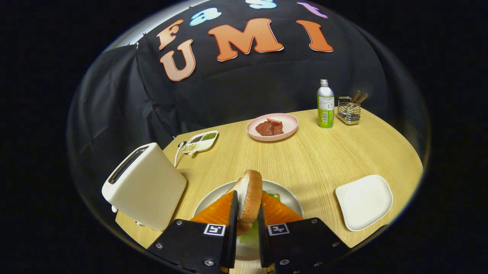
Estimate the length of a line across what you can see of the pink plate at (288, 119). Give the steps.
True span ≈ 21.3 cm
Edge pixels: (247, 130), (298, 124)
Apparent span = √((298 - 247)² + (130 - 124)²) = 51 px
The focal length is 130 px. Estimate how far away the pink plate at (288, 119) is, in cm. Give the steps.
Depth = focal length × true span / apparent span = 130 × 21.3 / 51 = 54.3 cm
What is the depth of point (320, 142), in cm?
35.4
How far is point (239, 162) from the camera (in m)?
0.369
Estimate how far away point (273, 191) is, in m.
0.229
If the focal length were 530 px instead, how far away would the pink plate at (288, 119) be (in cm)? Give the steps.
Depth = focal length × true span / apparent span = 530 × 21.3 / 51 = 221.4 cm
